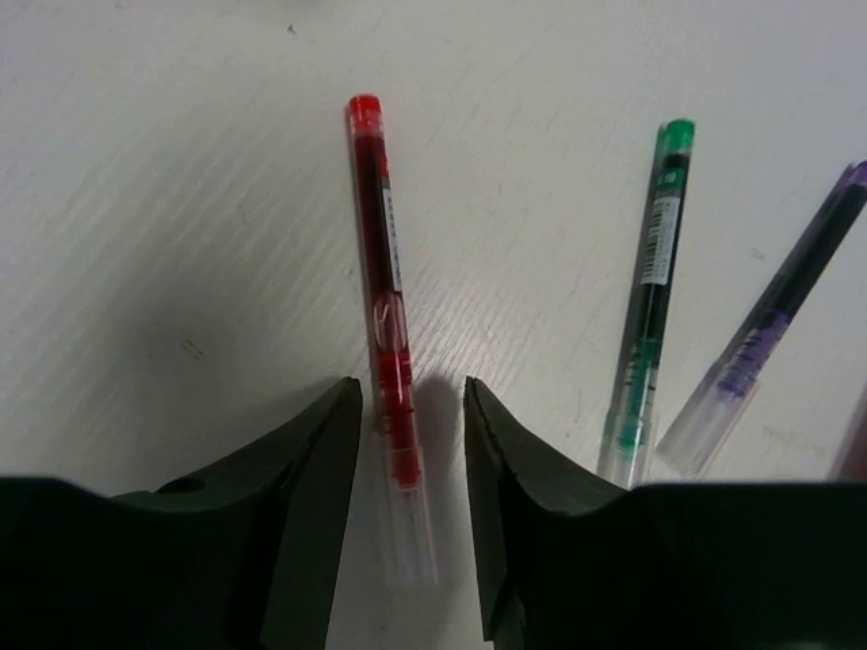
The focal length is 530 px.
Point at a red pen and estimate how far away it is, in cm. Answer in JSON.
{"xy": [408, 531], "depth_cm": 15.5}
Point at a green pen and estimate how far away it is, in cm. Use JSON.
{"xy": [630, 427], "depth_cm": 16.7}
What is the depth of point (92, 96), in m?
0.144
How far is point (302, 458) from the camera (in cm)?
8.8
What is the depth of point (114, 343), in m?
0.141
